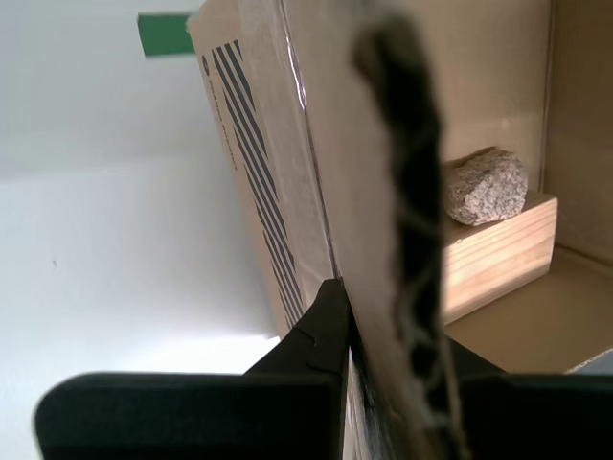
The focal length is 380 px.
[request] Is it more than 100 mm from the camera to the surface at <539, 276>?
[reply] Yes
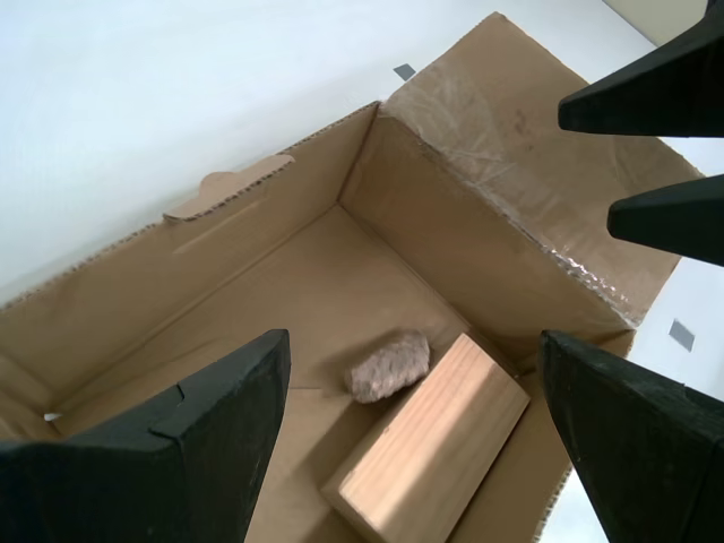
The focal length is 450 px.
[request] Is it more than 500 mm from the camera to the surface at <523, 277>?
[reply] No
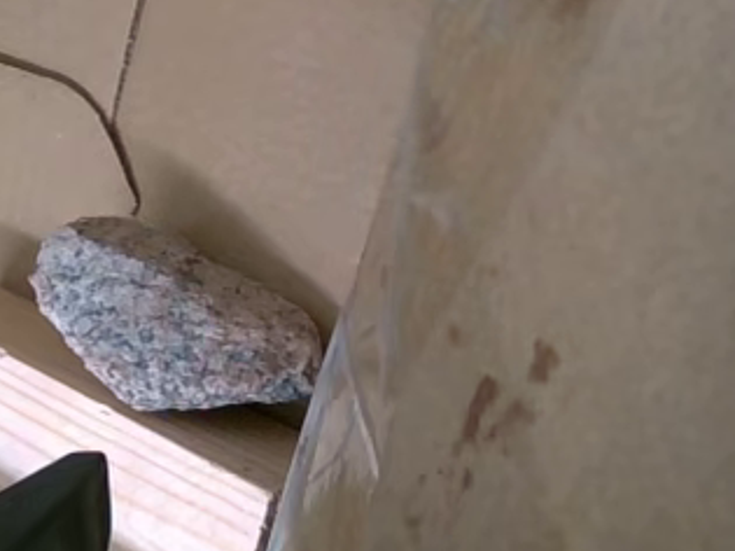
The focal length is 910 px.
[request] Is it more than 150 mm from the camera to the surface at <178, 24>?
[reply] Yes
